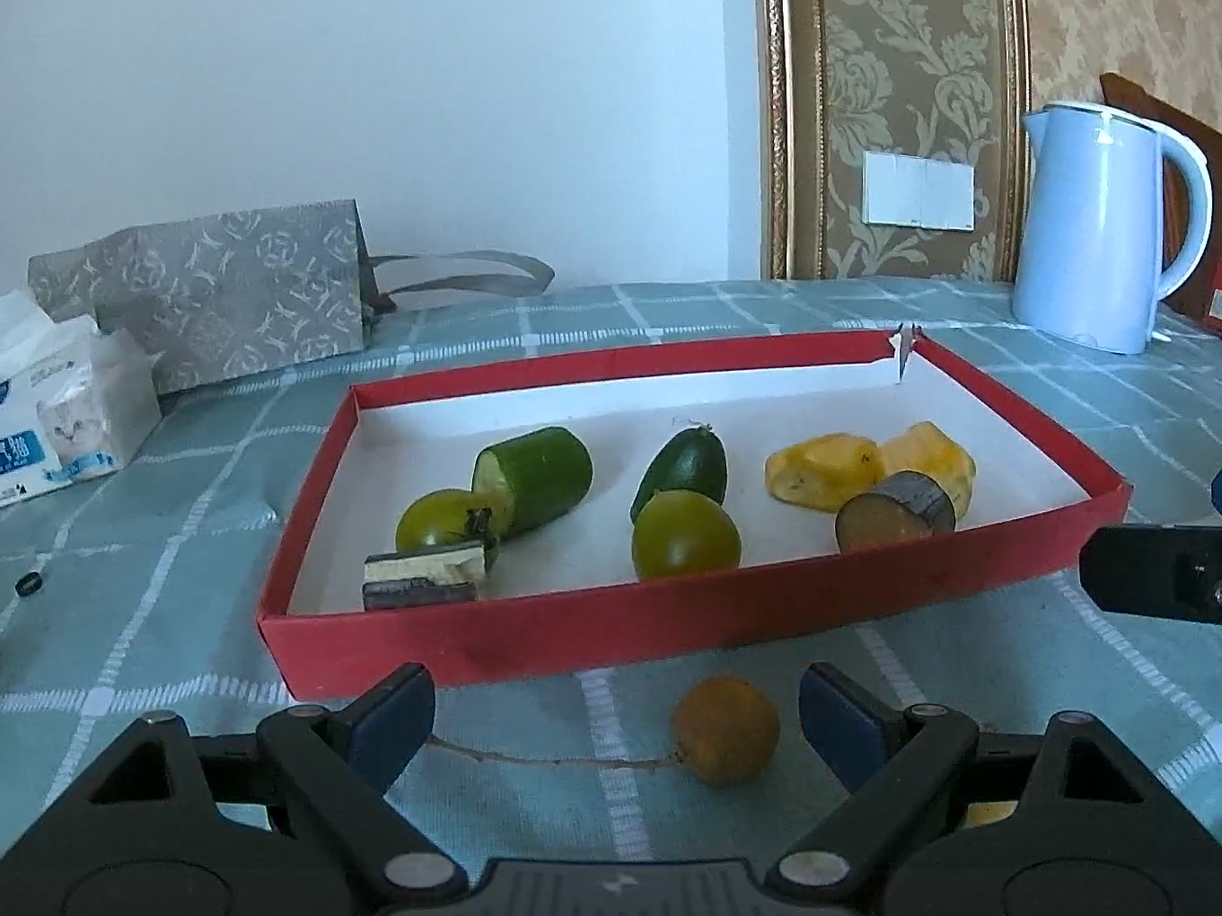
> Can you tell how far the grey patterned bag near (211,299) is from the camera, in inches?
Its depth is about 16.5 inches.
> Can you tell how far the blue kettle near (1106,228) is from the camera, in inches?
Its depth is about 17.8 inches.
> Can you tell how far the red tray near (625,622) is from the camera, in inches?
Its depth is about 7.3 inches.
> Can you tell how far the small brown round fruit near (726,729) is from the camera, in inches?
Its depth is about 6.0 inches.
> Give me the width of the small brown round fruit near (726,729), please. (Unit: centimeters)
That'd be about 2.6 centimeters.
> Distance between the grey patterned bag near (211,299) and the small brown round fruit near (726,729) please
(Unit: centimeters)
About 47.4 centimeters apart.
